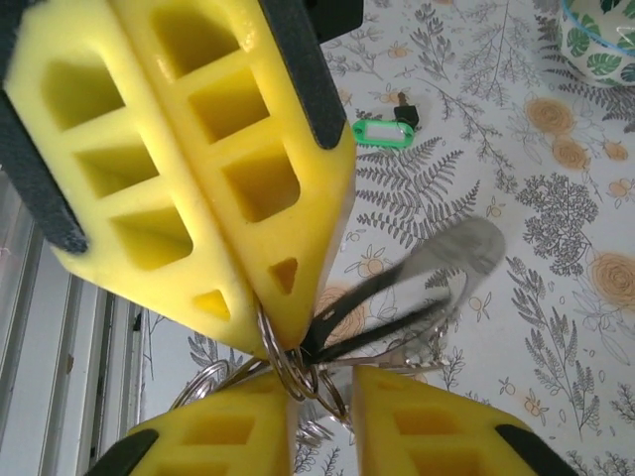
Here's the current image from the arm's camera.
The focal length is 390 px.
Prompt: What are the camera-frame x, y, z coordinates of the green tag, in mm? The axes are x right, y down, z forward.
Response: (39, -80, 298)

